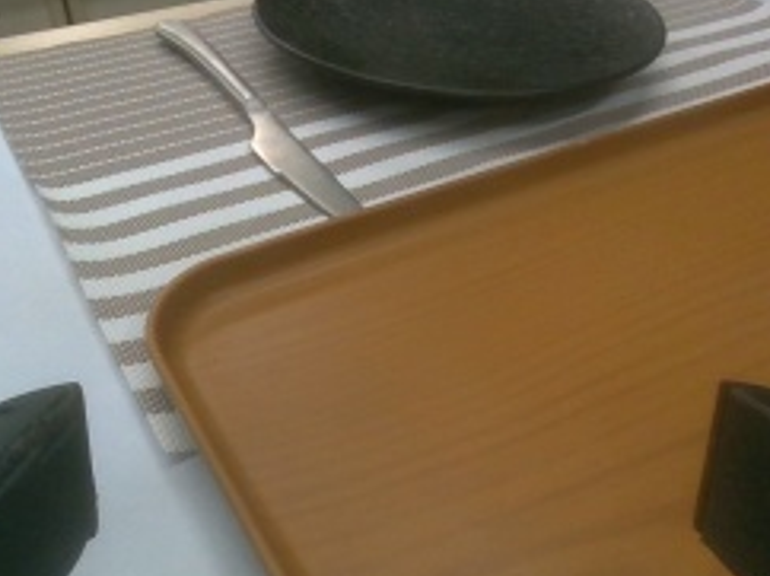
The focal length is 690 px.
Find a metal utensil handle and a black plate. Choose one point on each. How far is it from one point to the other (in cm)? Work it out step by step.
Metal utensil handle: pixel (176, 30), depth ≈ 37.3 cm
Black plate: pixel (453, 42), depth ≈ 35.2 cm
Difference across the image ≈ 14.7 cm
Depth difference = 37.3 - 35.2 = 2.1 cm
Straight-line distance = √(difference across the image² + depth difference²) = √(14.7² + 2.1²) = 14.8 cm
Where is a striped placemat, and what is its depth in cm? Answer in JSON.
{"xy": [122, 128], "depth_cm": 30.9}
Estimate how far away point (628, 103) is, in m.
0.329
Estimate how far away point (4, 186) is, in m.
0.274
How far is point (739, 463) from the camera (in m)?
0.086
